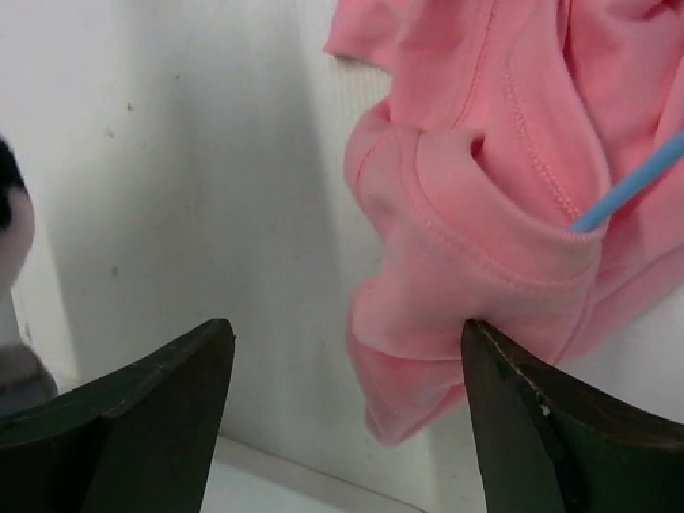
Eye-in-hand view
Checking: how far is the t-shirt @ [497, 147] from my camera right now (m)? Estimated at 0.147 meters.
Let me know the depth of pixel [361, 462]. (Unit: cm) The depth is 26.2 centimeters.
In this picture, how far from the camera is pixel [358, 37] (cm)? 21.0 centimeters, roughly.
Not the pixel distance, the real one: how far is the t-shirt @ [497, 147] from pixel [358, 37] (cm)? Close to 9.2 centimeters.
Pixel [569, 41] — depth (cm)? Approximately 14.3 centimeters.
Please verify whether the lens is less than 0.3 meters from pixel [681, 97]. Yes
